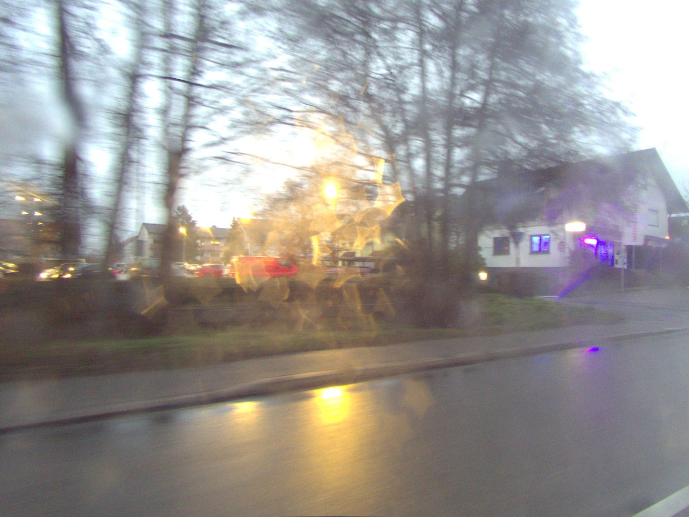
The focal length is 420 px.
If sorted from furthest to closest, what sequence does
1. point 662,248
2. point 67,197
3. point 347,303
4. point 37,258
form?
point 662,248
point 347,303
point 67,197
point 37,258

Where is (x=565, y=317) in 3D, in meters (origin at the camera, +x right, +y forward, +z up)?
(6.15, 11.92, -1.57)

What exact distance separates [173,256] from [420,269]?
28.3 feet

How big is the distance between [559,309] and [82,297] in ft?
41.8

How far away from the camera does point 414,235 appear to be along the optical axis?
14.1 meters

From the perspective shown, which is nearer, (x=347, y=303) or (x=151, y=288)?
(x=151, y=288)

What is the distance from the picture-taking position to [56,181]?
27.5ft

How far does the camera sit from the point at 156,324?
27.4 ft

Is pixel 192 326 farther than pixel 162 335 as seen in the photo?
Yes

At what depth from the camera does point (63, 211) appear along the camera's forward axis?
328 inches

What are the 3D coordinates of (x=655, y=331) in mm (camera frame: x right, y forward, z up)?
(7918, 10962, -1798)

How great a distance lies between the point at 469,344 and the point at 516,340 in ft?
4.42

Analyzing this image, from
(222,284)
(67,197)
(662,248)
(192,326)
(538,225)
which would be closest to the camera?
(67,197)

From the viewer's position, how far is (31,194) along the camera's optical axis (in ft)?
24.2

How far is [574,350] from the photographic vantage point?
8459mm

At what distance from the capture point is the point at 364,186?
16.5 m

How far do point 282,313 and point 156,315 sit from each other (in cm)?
557

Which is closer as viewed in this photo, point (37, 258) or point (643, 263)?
point (37, 258)

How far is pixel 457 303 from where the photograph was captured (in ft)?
48.6

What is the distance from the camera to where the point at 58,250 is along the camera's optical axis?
8.13 m

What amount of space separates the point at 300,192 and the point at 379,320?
18.4 ft

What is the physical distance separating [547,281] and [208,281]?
79.8 ft

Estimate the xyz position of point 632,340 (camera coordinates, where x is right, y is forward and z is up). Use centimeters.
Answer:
(647, 965, -176)
